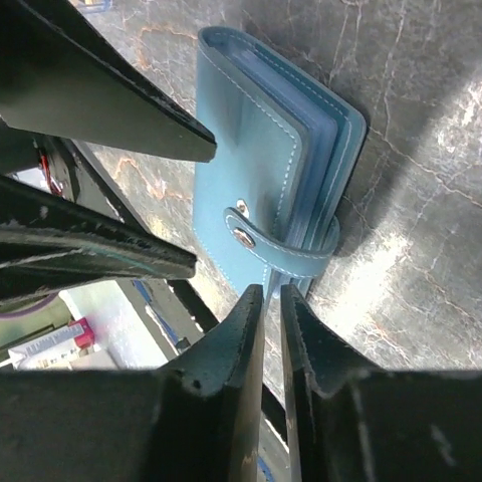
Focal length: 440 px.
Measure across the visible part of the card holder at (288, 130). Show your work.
Physical size ≈ 8.9 cm
Opposite edges: (276, 286), (282, 57)
Size in pixels = √((282 − 276)² + (286 − 57)²) = 229 px
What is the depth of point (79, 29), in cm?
12.2
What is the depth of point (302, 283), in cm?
19.3
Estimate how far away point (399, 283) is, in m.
0.155
